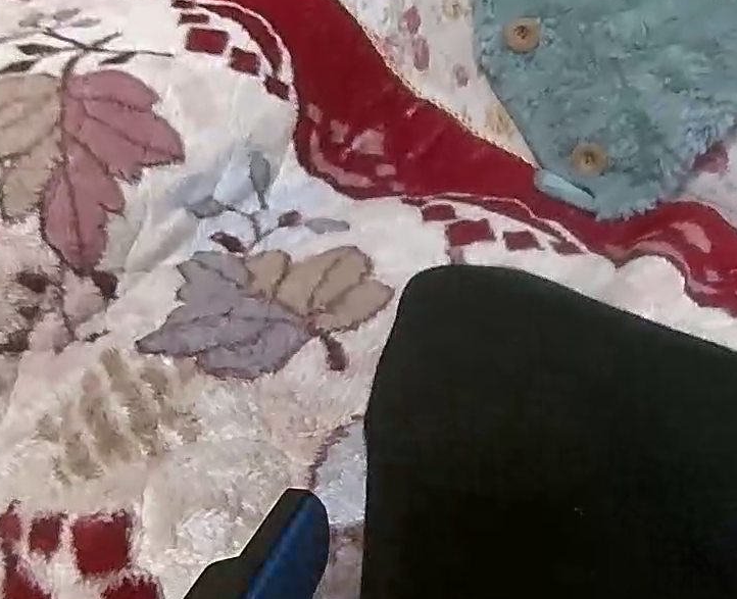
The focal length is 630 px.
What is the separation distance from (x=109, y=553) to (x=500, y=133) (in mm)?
413

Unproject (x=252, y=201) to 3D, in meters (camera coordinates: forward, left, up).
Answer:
(0.409, 0.078, 0.064)

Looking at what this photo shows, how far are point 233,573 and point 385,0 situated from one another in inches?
20.77

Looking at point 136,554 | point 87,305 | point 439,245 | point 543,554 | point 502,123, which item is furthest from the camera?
point 502,123

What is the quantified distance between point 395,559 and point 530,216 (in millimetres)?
299

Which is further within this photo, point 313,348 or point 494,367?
point 313,348

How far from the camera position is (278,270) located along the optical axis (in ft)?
1.125

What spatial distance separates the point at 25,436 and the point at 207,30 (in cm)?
29.4

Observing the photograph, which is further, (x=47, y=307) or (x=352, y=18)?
(x=352, y=18)

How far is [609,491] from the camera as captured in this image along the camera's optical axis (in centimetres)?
14.4

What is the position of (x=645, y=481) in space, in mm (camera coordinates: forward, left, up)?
(146, -70, -47)

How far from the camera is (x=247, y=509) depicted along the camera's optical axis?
8.71 inches

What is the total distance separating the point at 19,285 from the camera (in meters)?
0.298

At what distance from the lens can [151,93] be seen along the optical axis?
36.9cm

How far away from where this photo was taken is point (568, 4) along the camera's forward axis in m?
0.424

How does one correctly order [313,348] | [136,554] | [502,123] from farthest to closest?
[502,123], [313,348], [136,554]

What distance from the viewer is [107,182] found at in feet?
1.109

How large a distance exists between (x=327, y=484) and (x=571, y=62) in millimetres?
355

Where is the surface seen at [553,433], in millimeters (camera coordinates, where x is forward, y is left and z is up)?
(156, -48, -35)

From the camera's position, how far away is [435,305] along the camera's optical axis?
194mm

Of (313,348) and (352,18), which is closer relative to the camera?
(313,348)

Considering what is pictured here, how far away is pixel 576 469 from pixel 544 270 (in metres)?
0.205

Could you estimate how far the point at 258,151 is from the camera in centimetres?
41.0
